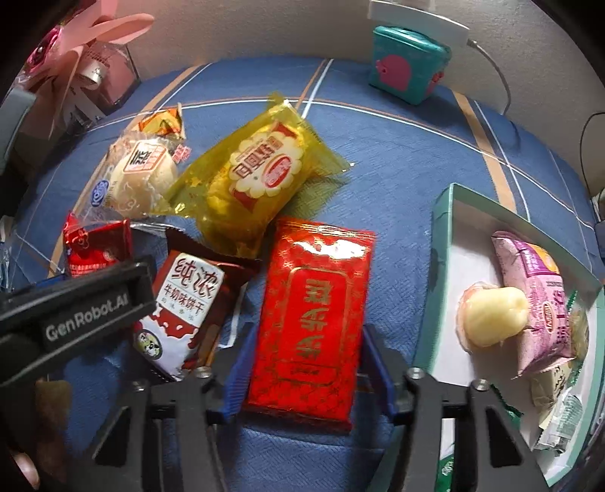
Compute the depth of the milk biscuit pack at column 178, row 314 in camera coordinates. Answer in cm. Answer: About 10 cm
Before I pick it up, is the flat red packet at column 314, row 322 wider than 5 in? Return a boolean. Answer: False
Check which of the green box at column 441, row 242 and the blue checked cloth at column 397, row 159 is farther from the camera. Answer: The blue checked cloth
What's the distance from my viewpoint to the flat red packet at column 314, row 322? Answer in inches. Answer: About 4 in
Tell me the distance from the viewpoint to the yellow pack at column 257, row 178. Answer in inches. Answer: About 4 in
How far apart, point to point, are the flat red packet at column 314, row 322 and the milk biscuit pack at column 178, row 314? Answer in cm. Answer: About 7 cm
